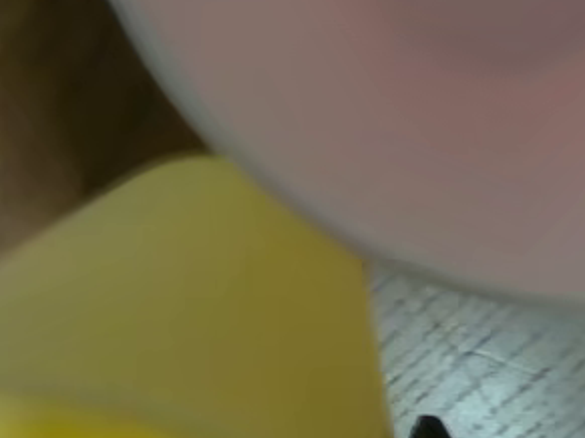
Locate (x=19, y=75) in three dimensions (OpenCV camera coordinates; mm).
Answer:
(-56, -30, 146)

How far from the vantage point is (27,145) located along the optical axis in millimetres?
150

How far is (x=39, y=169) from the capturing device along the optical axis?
0.151 metres

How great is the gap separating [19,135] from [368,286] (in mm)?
82

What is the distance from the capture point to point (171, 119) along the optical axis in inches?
5.56

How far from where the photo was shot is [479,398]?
0.474 ft

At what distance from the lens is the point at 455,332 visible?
0.141 meters

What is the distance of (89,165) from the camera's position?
0.148m

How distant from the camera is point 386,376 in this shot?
0.483 feet

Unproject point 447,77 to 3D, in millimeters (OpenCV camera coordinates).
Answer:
(29, -27, 120)

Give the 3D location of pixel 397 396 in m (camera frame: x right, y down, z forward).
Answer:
(0.024, 0.041, 0.148)

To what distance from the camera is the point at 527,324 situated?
0.451 ft

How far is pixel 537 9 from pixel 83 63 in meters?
0.092

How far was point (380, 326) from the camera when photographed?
5.68 inches

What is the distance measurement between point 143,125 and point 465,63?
6.8 cm
